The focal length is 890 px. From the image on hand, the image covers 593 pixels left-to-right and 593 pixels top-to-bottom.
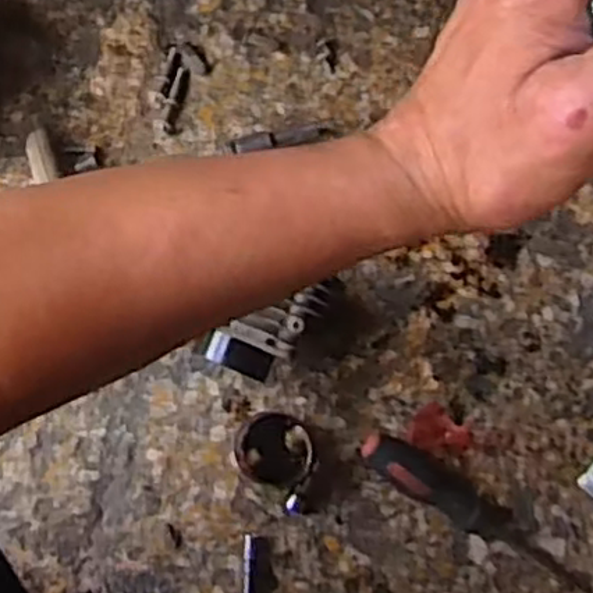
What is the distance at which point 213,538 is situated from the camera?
672 millimetres

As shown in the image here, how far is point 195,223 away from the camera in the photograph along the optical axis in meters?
0.284

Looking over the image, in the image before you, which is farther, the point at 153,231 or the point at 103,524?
the point at 103,524

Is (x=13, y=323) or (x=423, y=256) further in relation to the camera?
(x=423, y=256)

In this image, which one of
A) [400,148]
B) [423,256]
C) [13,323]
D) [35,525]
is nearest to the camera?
[13,323]

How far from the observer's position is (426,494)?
26.57 inches

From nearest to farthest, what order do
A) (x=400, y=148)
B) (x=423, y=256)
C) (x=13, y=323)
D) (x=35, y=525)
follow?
(x=13, y=323)
(x=400, y=148)
(x=35, y=525)
(x=423, y=256)

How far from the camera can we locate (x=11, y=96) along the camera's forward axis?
0.695 metres

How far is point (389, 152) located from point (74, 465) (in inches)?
17.74

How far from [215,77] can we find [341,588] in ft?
1.326

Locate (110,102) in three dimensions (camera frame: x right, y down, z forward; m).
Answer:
(-0.153, -0.161, 0.709)

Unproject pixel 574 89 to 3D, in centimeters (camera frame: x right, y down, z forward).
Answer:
(7.7, -5.9, 26.3)

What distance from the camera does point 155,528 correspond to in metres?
0.668

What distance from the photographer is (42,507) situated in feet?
2.153

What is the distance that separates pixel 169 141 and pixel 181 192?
1.445ft

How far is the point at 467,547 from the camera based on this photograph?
69.9 centimetres

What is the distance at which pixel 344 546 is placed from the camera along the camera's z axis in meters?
0.687

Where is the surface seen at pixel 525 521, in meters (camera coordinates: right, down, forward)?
(0.161, 0.160, 0.706)

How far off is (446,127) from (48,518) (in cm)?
48.4

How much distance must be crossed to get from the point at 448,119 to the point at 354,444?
440mm

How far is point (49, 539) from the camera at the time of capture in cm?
65.3

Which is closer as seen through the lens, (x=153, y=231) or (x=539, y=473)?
(x=153, y=231)

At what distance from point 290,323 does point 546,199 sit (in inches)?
13.43
